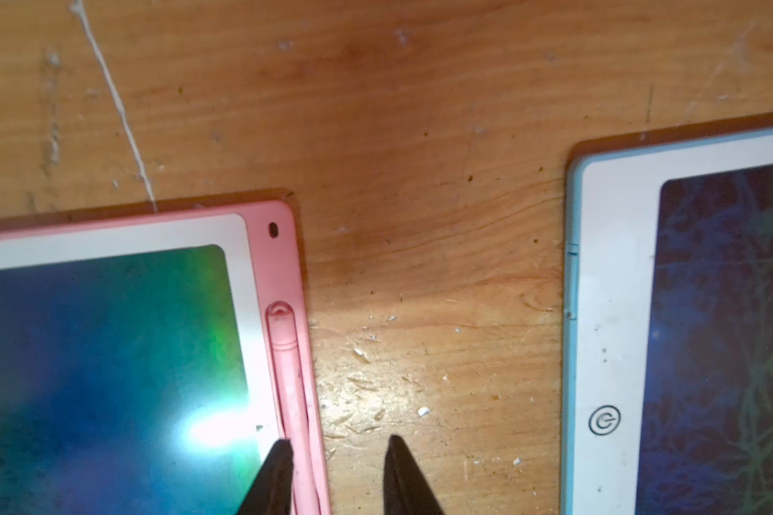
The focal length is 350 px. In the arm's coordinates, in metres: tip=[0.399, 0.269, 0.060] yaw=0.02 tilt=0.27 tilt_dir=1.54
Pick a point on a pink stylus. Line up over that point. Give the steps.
Pink stylus: pixel (295, 380)
Going straight down, the gripper lands at: (342, 376)
Gap right in the picture ≈ -0.018 m
Gap up in the picture ≈ -0.001 m
Picture right, in the arm's axes = (cos(yaw), sin(yaw)) = (cos(0.02), sin(0.02)) = (1.000, 0.020)
Picture up, in the arm's axes = (-sin(yaw), cos(yaw)) = (-0.020, 1.000)
Move = gap right × picture right + gap up × picture up = -0.018 × (1.000, 0.020) + (-0.001) × (-0.020, 1.000) = (-0.018, -0.001) m
New position = tip + move = (0.399, 0.269) + (-0.018, -0.001) = (0.381, 0.268) m
Length of the move = √((-0.018)² + (-0.001)²) = 0.018 m
Lined up before moving (within 0.02 m)? 0.018 < 0.02, so yes
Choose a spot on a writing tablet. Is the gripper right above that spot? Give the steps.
Writing tablet: pixel (278, 255)
Going straight down, the gripper lands at: (342, 376)
Gap right in the picture ≈ -0.023 m
Gap up in the picture ≈ 0.044 m
Picture right, in the arm's axes = (cos(yaw), sin(yaw)) = (cos(0.02), sin(0.02)) = (1.000, 0.020)
Picture up, in the arm's axes = (-sin(yaw), cos(yaw)) = (-0.020, 1.000)
Move = gap right × picture right + gap up × picture up = -0.023 × (1.000, 0.020) + 0.044 × (-0.020, 1.000) = (-0.024, 0.044) m
New position = tip + move = (0.399, 0.269) + (-0.024, 0.044) = (0.375, 0.313) m
Length of the move = √((-0.024)² + 0.044²) = 0.050 m
Lined up (within 0.02 m)? 0.050 ≥ 0.02, so no
